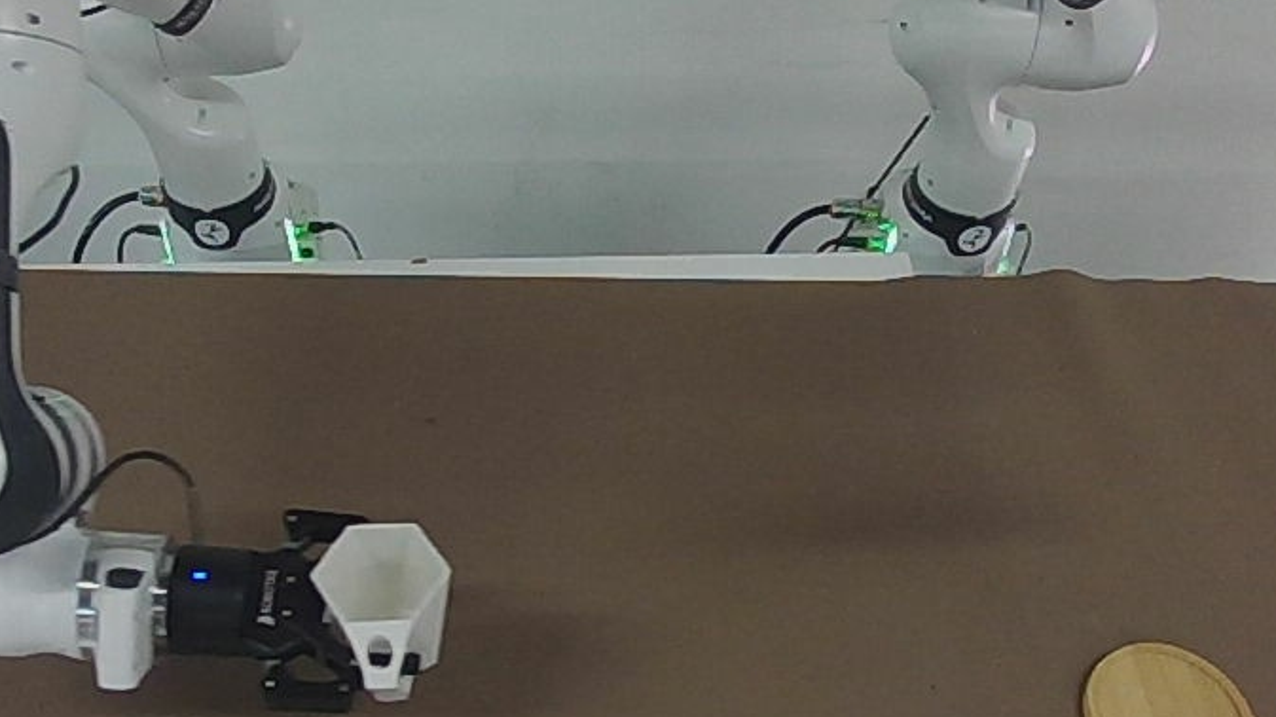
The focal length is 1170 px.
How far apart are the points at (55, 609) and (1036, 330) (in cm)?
96.2
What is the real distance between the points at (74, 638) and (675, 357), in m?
0.65
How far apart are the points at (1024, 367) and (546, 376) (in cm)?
48.2
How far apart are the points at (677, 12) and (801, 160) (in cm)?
34.4
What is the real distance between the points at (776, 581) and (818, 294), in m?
0.37
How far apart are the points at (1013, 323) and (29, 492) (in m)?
0.96
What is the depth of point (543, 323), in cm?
120.6
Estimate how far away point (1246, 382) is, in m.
1.18
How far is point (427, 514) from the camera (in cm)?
106.8
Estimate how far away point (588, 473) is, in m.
1.10
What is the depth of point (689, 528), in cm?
106.2
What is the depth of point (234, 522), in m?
1.05
